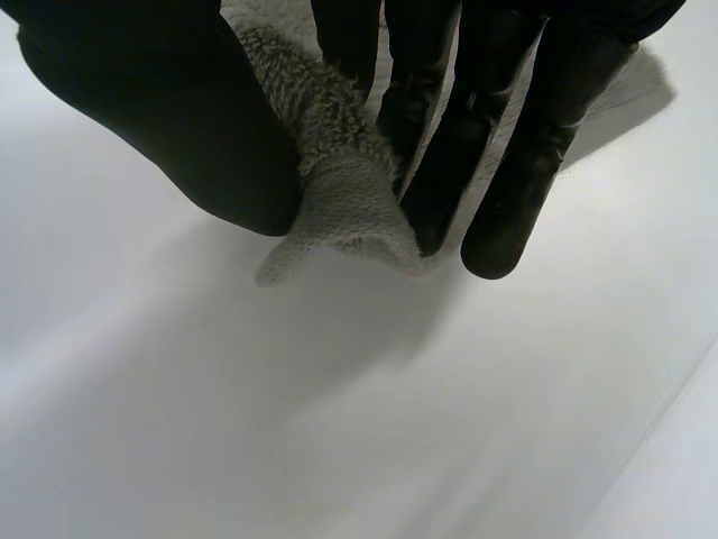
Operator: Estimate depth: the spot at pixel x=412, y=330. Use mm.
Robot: approximately 218 mm
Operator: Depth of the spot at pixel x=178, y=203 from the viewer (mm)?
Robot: approximately 231 mm
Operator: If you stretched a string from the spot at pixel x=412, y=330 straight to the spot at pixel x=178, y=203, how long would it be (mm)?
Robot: approximately 137 mm
